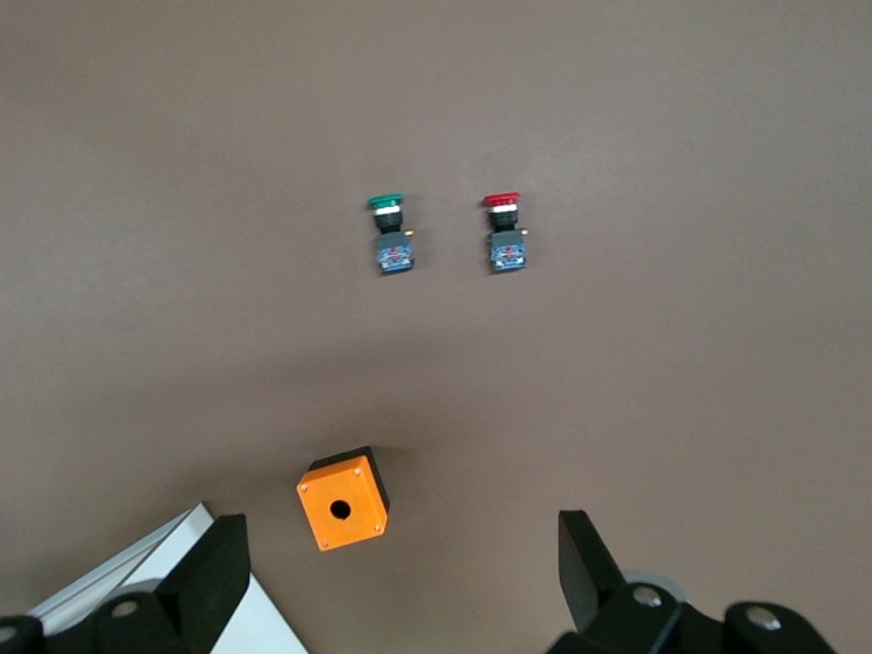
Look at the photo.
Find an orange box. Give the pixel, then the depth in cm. (344, 496), 54 cm
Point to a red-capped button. (504, 232)
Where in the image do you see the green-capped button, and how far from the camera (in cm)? (390, 232), 55 cm
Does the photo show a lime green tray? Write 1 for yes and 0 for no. 0
